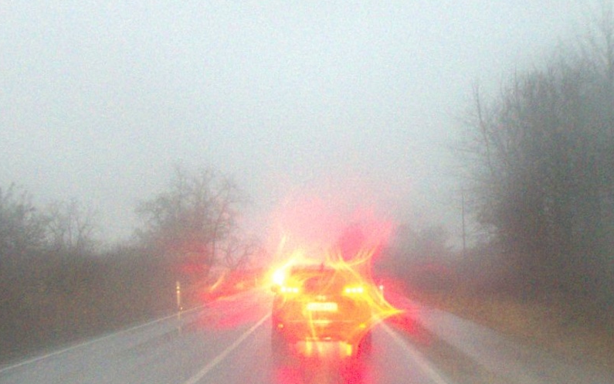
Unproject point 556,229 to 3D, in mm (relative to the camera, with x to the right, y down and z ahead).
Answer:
(11615, 1620, 57672)

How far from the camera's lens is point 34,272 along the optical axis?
147 feet

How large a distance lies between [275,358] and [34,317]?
2104cm

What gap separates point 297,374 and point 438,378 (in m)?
3.65

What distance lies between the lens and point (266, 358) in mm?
20623

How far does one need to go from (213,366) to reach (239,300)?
172 centimetres

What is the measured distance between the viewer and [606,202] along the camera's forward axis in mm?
52258

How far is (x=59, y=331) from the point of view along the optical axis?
42412 millimetres

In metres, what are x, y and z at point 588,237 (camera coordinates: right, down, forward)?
(13.04, 2.01, 57.32)

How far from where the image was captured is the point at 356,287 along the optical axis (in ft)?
68.9

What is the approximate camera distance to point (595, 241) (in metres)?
57.1

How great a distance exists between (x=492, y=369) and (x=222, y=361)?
4.38 meters

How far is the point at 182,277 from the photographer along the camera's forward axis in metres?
52.0

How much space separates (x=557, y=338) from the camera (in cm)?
3042

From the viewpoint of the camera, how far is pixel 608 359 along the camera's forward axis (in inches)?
952

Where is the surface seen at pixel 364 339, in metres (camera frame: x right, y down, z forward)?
(0.97, 2.34, 20.65)
